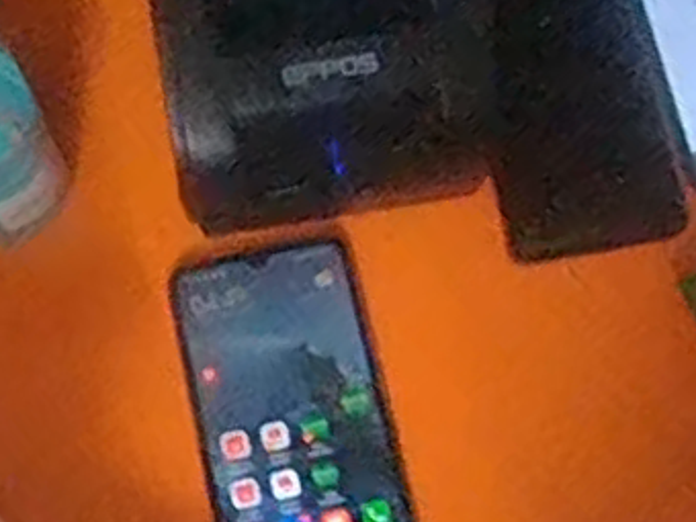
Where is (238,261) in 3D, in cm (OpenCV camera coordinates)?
(-4.4, 0.0, 45.9)

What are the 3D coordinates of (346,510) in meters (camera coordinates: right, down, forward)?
(-0.001, 0.095, 0.434)

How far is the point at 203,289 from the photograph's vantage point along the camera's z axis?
0.456 m

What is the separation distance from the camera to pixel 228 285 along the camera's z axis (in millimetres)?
456

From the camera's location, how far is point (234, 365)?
1.473ft

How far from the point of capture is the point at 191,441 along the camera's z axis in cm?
44.1

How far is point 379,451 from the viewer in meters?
0.439

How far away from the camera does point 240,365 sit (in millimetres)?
449

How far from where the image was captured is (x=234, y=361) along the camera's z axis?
44.9cm

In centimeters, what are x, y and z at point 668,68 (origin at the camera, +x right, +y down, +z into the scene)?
(13.6, -8.1, 49.1)

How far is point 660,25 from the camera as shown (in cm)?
49.2

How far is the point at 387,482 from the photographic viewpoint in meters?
0.436
